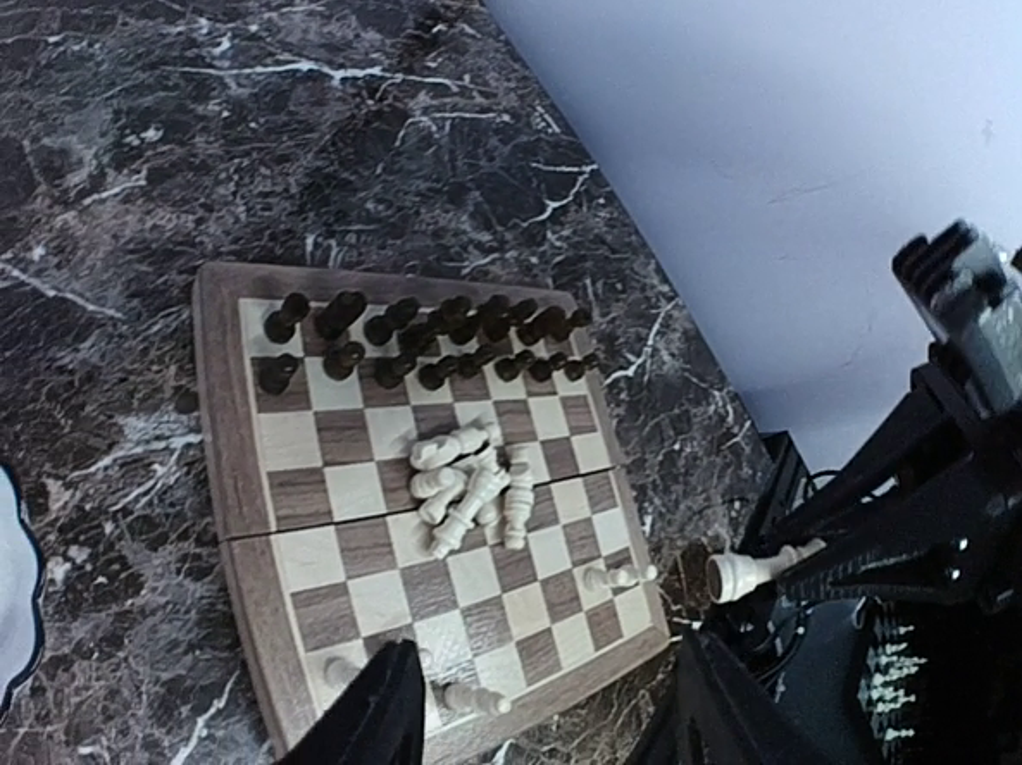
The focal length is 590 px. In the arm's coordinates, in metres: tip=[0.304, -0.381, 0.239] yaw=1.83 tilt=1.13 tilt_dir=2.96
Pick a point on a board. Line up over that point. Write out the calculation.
Board: pixel (335, 576)
Where the gripper would land: (245, 648)
Offset right in the image ≈ 0.040 m
Offset up in the image ≈ 0.042 m
Image right, in the arm's axes = (cos(yaw), sin(yaw)) = (cos(1.83), sin(1.83)) = (-0.256, 0.967)
Image up, in the arm's axes = (-sin(yaw), cos(yaw)) = (-0.967, -0.256)
Move = offset right × image right + offset up × image up = 0.040 × (-0.256, 0.967) + 0.042 × (-0.967, -0.256) = (-0.051, 0.028) m
New position = tip + move = (0.304, -0.381) + (-0.051, 0.028) = (0.253, -0.353) m
Length of the move = √((-0.051)² + 0.028²) = 0.058 m
Lined up before moving (within 0.02 m)? 0.058 ≥ 0.02, so no
